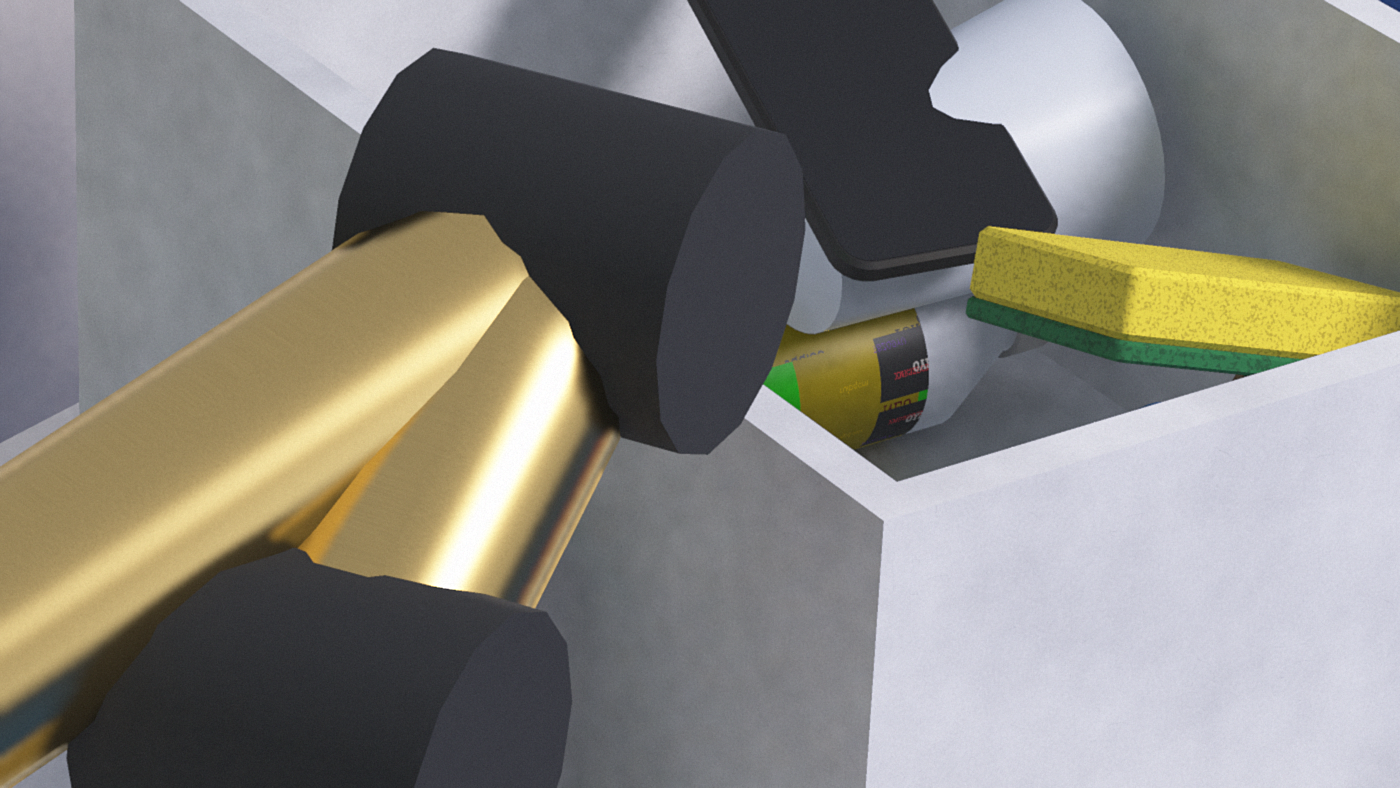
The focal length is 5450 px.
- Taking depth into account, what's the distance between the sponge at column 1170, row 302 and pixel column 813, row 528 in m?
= 0.2
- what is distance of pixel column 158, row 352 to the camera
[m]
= 1.6
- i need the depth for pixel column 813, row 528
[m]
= 1.3
